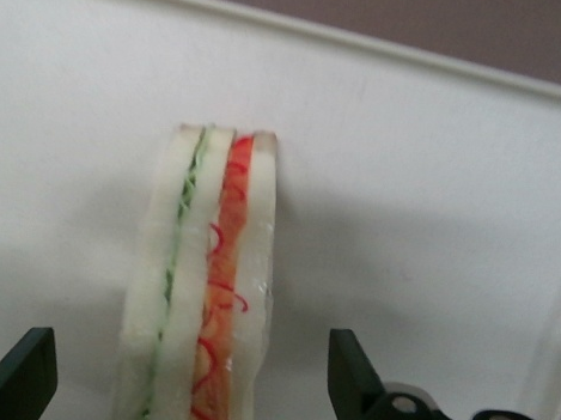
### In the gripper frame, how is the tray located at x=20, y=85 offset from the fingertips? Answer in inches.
3.4in left, 3.5in up, 2.7in forward

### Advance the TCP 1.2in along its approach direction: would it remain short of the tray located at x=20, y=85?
Yes

